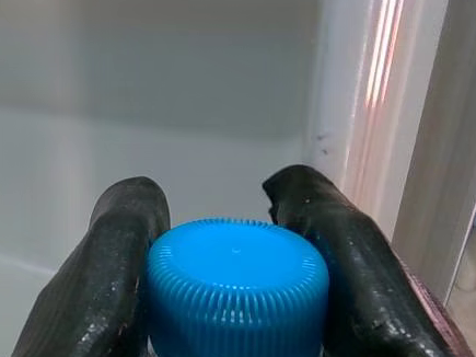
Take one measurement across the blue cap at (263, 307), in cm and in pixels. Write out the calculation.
True size ≈ 2.6 cm
Edge pixels: (150, 307), (325, 307)
Size in pixels = 325 − 150 = 175 px
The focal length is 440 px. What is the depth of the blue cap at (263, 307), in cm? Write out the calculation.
Depth = focal length × true size ÷ size in pixels = 440 × 2.6 ÷ 175 = 6.5 cm
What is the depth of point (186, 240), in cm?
7.6
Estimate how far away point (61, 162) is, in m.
0.243
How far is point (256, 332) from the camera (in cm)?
6.0
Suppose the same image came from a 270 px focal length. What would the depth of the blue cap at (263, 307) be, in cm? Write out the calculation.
Depth = focal length × true size ÷ size in pixels = 270 × 2.6 ÷ 175 = 4.0 cm
